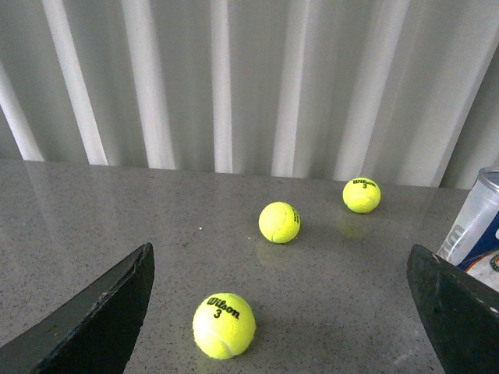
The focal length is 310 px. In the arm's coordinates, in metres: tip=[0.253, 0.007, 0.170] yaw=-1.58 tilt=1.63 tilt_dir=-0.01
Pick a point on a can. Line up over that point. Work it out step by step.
Can: pixel (477, 230)
Going straight down, the gripper lands: below the picture
Error right in the picture ≈ 0.232 m
Error up in the picture ≈ 0.186 m
Picture right, in the arm's axes = (cos(yaw), sin(yaw)) = (cos(-1.58), sin(-1.58)) = (-0.009, -1.000)
Picture up, in the arm's axes = (-sin(yaw), cos(yaw)) = (1.000, -0.009)
Move = error right × picture right + error up × picture up = 0.232 × (-0.009, -1.000) + 0.186 × (1.000, -0.009) = (0.184, -0.234) m
Target = tip + move = (0.253, 0.007) + (0.184, -0.234) = (0.437, -0.227) m
Length of the move = √(0.184² + (-0.234)²) = 0.298 m
Already lined up (within 0.02 m)? 0.298 ≥ 0.02, so no
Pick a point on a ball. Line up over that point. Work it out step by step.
Ball: pixel (224, 326)
Going straight down, the gripper lands: below the picture
Error right in the picture ≈ -0.028 m
Error up in the picture ≈ 0.139 m
Picture right, in the arm's axes = (cos(yaw), sin(yaw)) = (cos(-1.58), sin(-1.58)) = (-0.009, -1.000)
Picture up, in the arm's axes = (-sin(yaw), cos(yaw)) = (1.000, -0.009)
Move = error right × picture right + error up × picture up = -0.028 × (-0.009, -1.000) + 0.139 × (1.000, -0.009) = (0.139, 0.027) m
Target = tip + move = (0.253, 0.007) + (0.139, 0.027) = (0.392, 0.034) m
Length of the move = √(0.139² + 0.027²) = 0.142 m
Already lined up (within 0.02 m)? 0.142 ≥ 0.02, so no
